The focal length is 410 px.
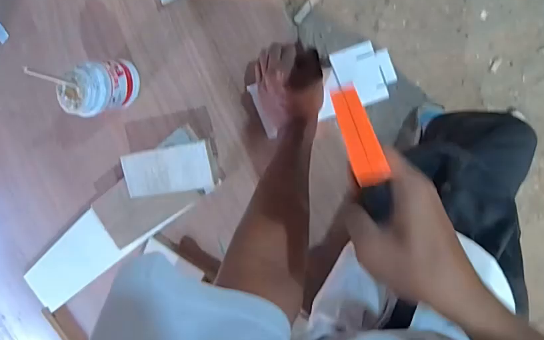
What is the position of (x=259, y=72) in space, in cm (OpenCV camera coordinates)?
(-1.9, -13.6, 56.3)

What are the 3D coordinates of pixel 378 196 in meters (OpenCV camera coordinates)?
(0.072, 0.018, 0.273)

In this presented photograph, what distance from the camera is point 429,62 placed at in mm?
1250

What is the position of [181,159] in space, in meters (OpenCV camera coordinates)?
(-0.135, -0.015, 0.599)

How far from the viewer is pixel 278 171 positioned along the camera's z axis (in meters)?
0.443

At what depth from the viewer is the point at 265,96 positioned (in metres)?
0.558

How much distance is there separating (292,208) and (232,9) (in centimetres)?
33.4

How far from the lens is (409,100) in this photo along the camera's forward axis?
1.283m

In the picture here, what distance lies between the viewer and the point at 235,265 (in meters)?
0.327

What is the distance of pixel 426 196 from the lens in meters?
0.254

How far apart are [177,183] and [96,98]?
0.176 meters

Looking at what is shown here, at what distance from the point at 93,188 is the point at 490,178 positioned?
26.54 inches

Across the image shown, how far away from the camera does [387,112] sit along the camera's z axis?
4.228 feet

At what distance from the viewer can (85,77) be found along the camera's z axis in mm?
529

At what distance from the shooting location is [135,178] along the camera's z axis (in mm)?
626
